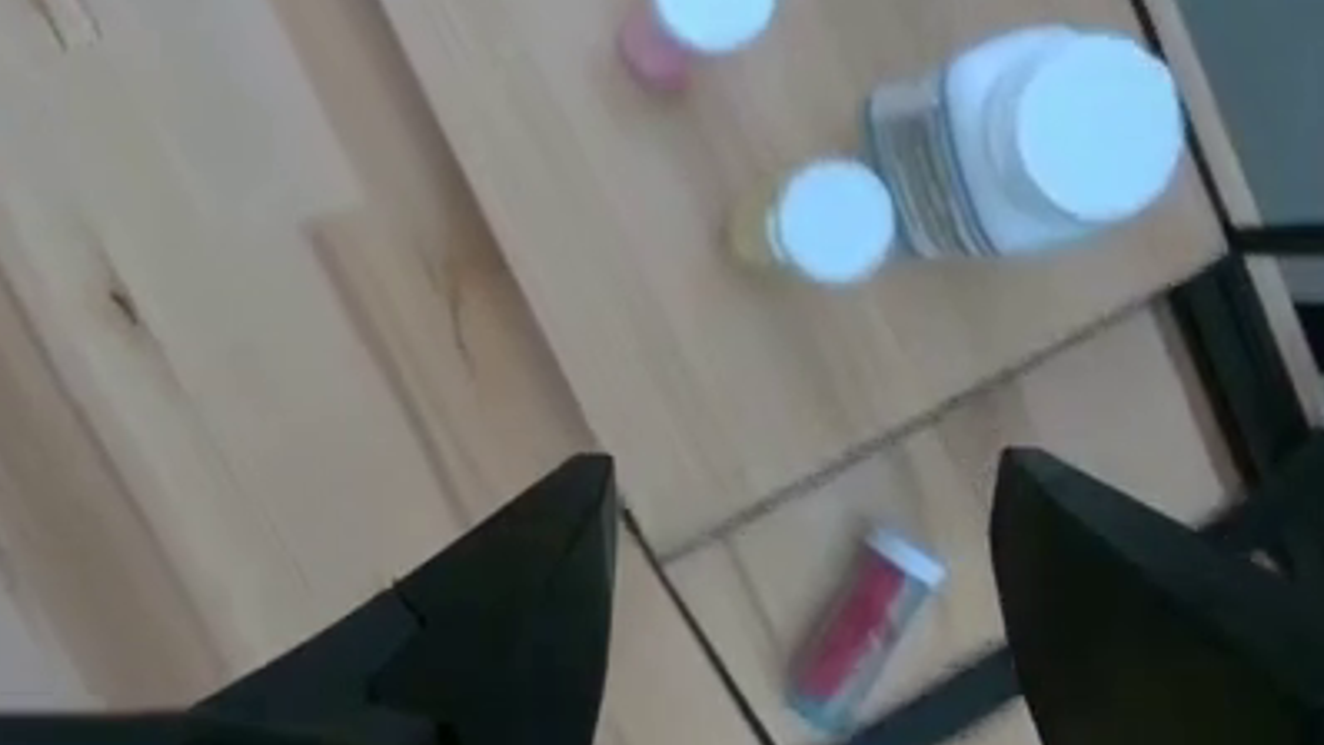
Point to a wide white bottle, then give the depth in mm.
1026,151, 222mm
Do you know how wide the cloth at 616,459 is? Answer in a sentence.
I can't spot any cloth.
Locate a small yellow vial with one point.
829,227
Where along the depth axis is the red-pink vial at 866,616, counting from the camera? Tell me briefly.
Estimated at 339mm.
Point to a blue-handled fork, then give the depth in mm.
There isn't a blue-handled fork in this view.
